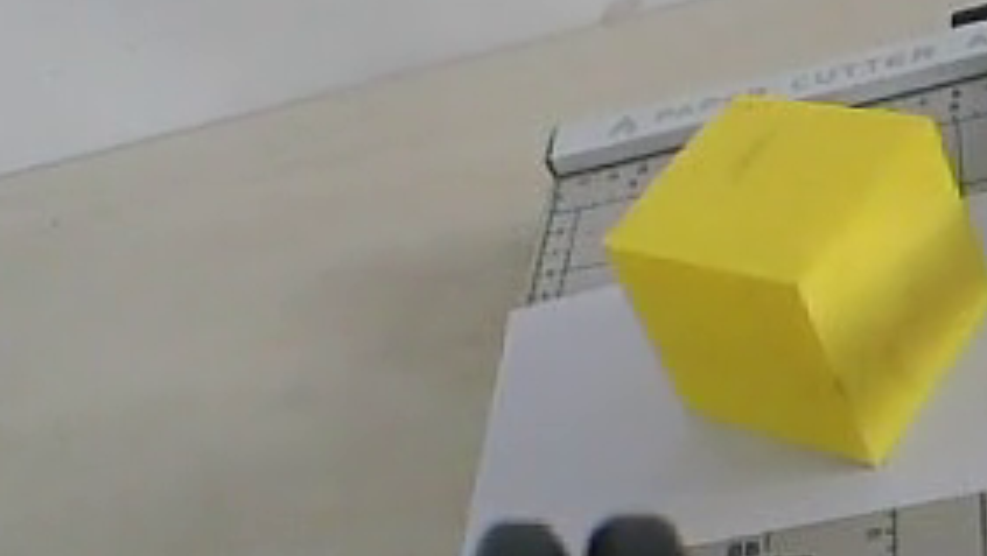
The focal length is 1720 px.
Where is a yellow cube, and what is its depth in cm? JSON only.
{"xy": [806, 274], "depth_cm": 37.7}
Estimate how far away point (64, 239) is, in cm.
76.1
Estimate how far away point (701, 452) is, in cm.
43.5
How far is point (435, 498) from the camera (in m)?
0.523
